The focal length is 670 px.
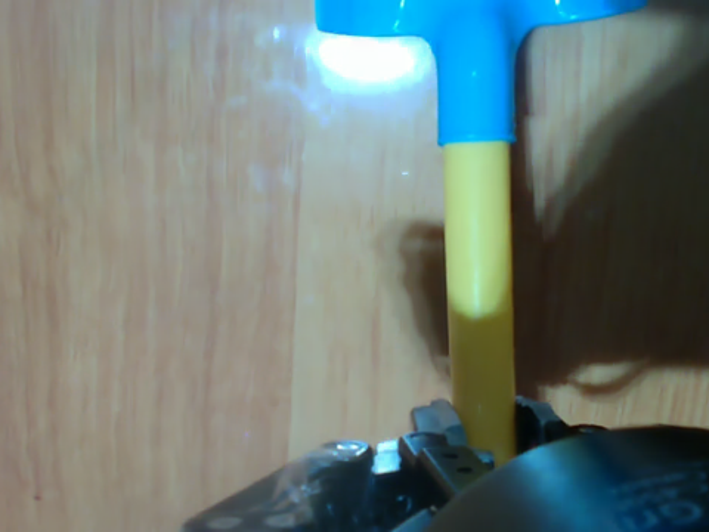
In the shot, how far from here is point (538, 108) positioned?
22.7 cm

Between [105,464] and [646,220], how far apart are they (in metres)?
0.26

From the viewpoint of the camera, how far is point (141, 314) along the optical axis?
28.2cm

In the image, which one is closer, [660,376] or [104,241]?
[660,376]

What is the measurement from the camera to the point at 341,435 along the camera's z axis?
0.936 ft

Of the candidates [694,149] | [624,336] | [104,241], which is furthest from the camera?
[104,241]

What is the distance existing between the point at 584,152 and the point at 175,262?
0.529ft

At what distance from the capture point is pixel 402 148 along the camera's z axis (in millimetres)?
240

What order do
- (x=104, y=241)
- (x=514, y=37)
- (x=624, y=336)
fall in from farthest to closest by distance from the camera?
1. (x=104, y=241)
2. (x=624, y=336)
3. (x=514, y=37)

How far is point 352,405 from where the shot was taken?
0.915 ft

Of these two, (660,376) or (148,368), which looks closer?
(660,376)

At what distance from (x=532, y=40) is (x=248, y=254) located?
130 mm

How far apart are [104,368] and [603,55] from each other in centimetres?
23.4

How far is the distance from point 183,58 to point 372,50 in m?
0.07

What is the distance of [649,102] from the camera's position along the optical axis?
22.0 centimetres

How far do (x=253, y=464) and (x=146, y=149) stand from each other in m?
0.14

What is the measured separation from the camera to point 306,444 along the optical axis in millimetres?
290

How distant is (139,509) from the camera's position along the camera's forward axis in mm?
318

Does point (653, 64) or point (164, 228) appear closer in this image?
point (653, 64)

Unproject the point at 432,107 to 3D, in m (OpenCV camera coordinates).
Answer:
(0.027, -0.055, 0.233)

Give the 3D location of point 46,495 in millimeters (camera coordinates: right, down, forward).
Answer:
(-148, 111, 325)

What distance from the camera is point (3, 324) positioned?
0.30m

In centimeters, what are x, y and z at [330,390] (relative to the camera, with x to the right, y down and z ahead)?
(-1.0, 5.2, 27.9)
